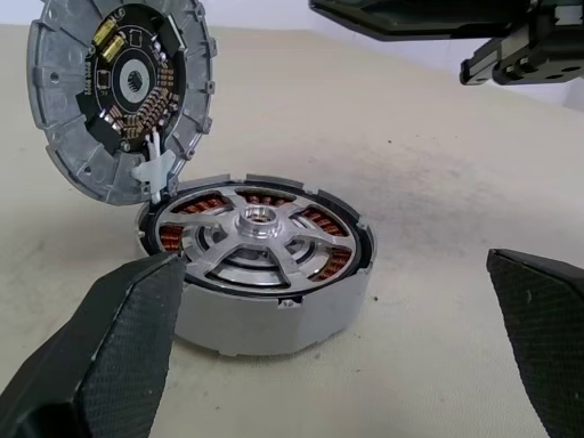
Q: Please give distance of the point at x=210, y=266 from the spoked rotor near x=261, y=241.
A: It comes to 2.6 centimeters.
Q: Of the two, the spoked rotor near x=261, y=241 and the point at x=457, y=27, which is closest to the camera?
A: It's the point at x=457, y=27.
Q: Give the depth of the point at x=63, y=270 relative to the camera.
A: Close to 18.7 centimeters.
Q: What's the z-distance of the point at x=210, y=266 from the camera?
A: I'd estimate 15.8 centimeters.
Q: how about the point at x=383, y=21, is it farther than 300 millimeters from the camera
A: No.
